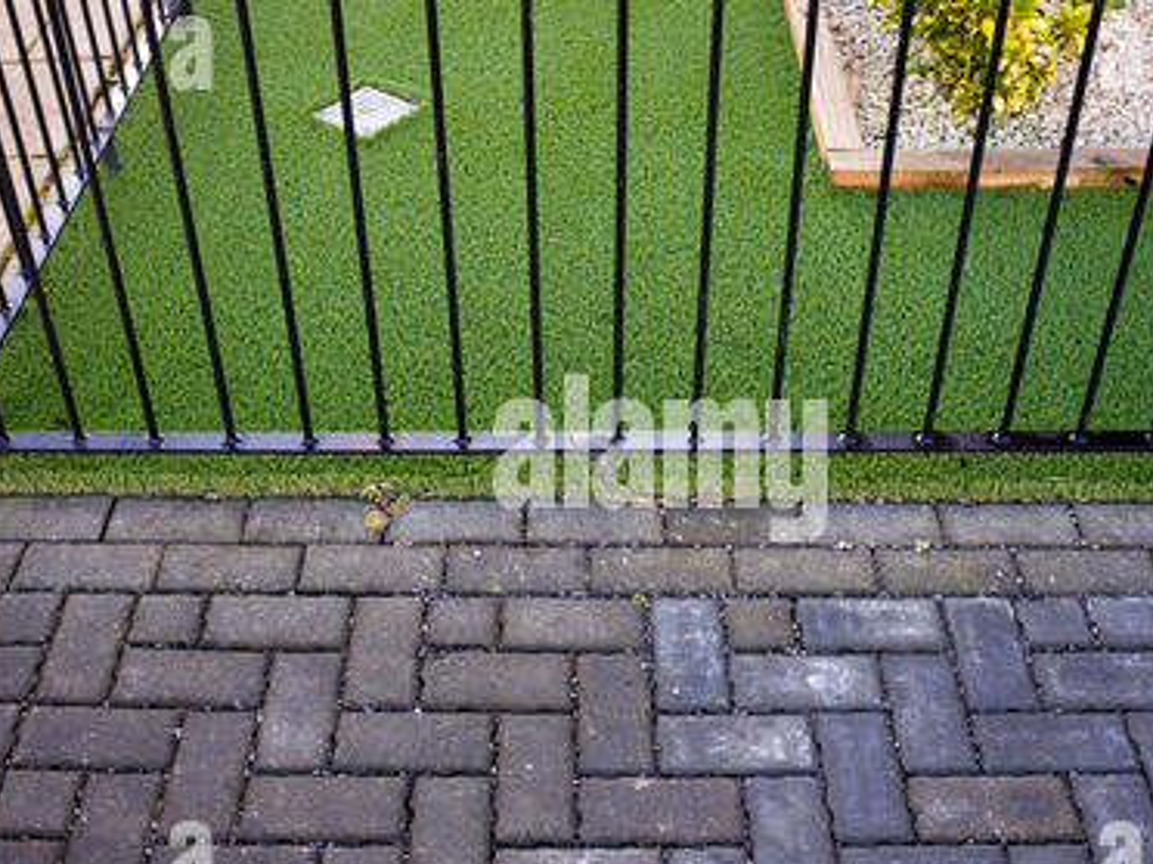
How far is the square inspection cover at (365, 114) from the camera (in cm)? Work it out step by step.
Opposite edges: (312, 114), (418, 105)
True size ≈ 39.8 cm
Size in the image = √((418 - 312)² + (114 - 105)²) = 106 px
Focal length ≈ 1380 px
Depth = focal length × true size / size in the image = 1380 × 39.8 / 106 = 518.2 cm
